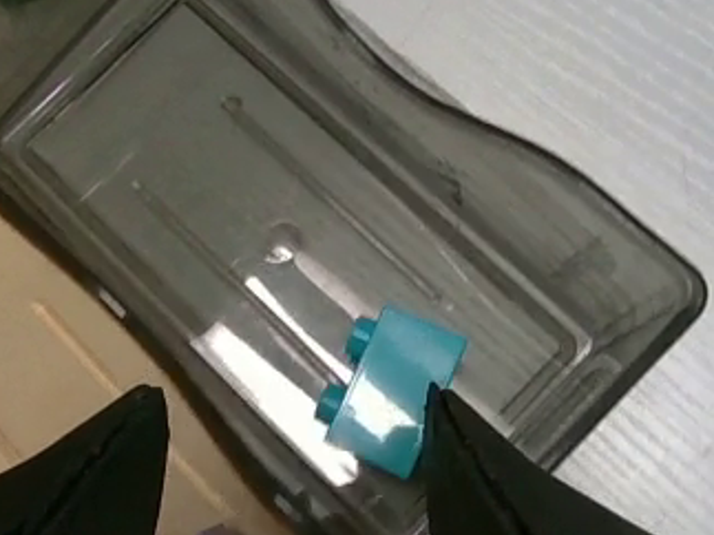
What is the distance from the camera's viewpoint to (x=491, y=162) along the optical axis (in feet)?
0.582

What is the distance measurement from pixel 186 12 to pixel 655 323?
0.501ft

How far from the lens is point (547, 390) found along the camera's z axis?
209mm

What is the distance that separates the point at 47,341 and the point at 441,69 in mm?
126

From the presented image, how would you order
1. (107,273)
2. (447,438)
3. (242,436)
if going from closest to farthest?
(447,438) → (242,436) → (107,273)

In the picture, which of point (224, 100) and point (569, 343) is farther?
point (224, 100)

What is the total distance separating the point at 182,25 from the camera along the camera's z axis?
0.779ft

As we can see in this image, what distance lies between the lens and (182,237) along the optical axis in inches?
8.93

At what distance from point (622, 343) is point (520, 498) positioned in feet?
0.224

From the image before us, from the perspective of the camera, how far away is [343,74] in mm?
207

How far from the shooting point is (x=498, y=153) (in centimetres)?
17.3

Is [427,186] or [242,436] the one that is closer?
[242,436]

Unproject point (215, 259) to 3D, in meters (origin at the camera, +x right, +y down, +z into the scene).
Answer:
(-0.037, -0.002, 0.225)

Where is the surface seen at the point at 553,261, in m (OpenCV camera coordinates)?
(0.044, -0.001, 0.195)

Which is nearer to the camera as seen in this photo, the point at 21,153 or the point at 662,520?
the point at 662,520

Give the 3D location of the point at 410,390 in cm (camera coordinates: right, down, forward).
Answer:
(1.1, 2.5, 17.9)

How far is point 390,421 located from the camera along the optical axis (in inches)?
7.01

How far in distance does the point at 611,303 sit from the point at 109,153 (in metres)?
0.136

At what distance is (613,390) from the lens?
0.147m

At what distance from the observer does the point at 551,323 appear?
0.698ft

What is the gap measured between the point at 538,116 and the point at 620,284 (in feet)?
0.223

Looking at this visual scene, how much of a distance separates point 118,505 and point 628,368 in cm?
8.6

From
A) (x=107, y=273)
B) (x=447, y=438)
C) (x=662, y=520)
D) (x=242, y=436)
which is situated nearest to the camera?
(x=447, y=438)
